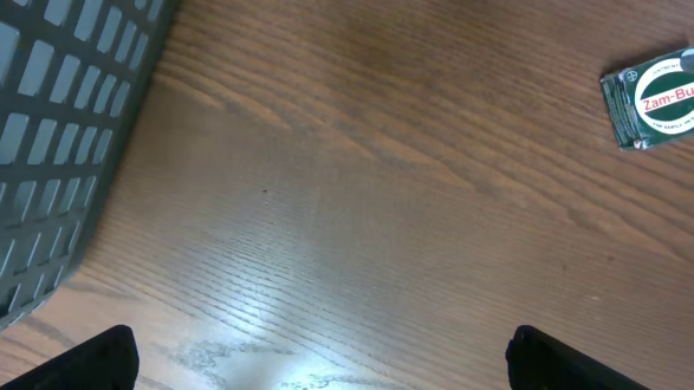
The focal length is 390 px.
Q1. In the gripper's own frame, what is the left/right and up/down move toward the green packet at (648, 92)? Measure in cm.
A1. right 25cm and up 3cm

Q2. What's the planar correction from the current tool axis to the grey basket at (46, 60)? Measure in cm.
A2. left 13cm and up 6cm

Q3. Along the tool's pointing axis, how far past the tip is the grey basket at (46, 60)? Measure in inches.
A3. 5in

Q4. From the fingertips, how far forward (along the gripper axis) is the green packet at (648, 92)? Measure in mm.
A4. 226mm

